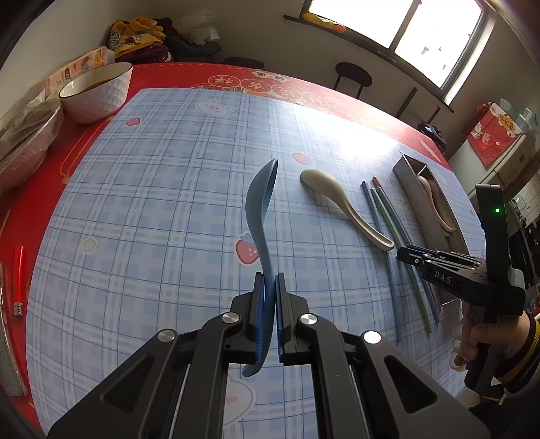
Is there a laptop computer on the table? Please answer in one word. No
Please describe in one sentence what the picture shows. The picture shows a table with a pale checked covering and red edges, on which spoons, chopsticks and an open utensil box are set out, with black gripper fingers in the foreground and a hand holding another black gripping device at the right.
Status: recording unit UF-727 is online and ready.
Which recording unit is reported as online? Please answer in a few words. UF-727
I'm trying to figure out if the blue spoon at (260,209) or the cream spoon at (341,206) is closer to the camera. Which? the blue spoon
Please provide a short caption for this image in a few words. Grippers and utensils at a table
